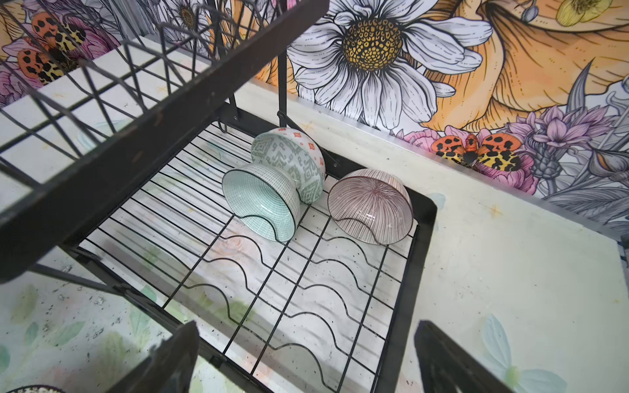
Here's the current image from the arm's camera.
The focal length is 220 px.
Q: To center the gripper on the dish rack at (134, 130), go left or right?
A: To center on the dish rack at (134, 130), the arm must translate left.
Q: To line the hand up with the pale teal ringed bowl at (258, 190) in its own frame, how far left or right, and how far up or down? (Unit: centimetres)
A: In the gripper frame, pointing the fingers straight at the pale teal ringed bowl at (258, 190) calls for a shift of 6.7 cm to the left and 3.2 cm down.
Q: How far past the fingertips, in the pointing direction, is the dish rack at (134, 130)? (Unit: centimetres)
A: Counting only the direction the gripper points, the dish rack at (134, 130) is ahead of the jaw tips by 3.2 cm.
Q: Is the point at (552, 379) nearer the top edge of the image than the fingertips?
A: No.
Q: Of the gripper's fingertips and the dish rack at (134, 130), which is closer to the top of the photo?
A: The dish rack at (134, 130) is nearer the top of the photo than the gripper's fingertips.
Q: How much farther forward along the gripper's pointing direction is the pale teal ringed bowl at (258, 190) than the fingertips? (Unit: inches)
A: Along the gripper's pointing direction, the pale teal ringed bowl at (258, 190) lies ahead of the fingertips by 9.0 in.
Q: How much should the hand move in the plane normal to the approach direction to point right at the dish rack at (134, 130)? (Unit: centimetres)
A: Aligning the claw with the dish rack at (134, 130) in the gripper frame takes 6.9 cm to the left and 7.4 cm up.
